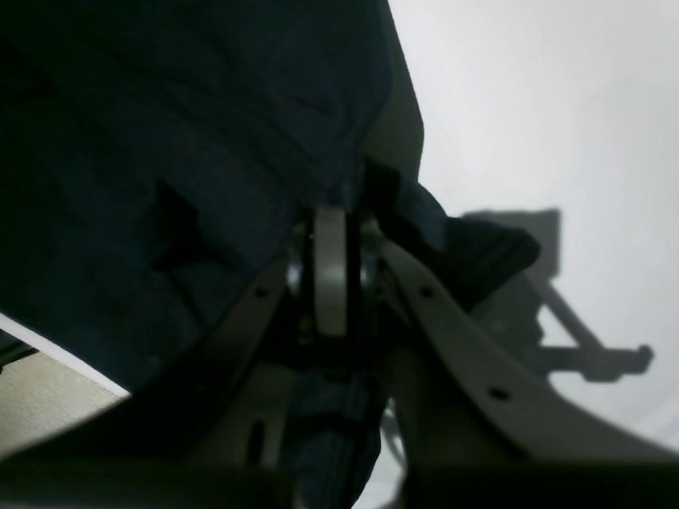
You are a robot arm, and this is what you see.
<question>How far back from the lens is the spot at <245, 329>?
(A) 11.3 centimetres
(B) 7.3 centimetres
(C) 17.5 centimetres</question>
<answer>B</answer>
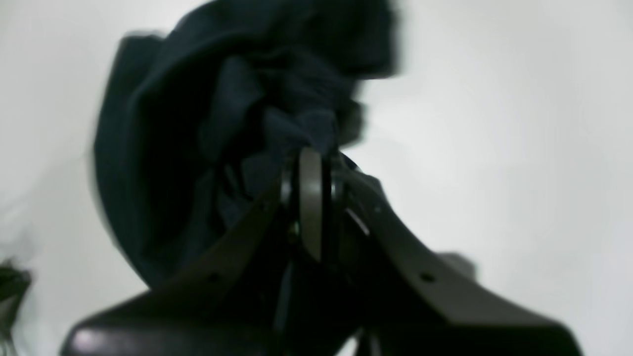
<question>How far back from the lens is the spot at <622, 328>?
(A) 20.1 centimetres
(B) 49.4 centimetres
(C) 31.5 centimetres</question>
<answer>A</answer>
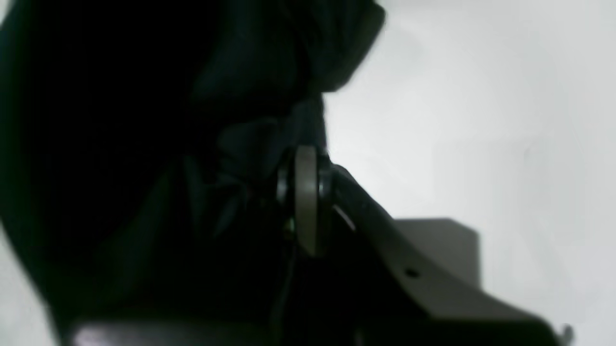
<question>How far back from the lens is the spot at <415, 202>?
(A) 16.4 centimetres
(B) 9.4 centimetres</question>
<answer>A</answer>
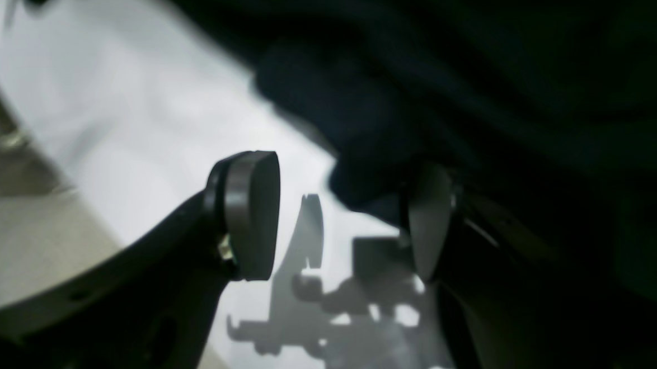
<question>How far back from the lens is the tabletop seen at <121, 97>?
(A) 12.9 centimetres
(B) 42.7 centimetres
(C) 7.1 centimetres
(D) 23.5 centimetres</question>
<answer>D</answer>
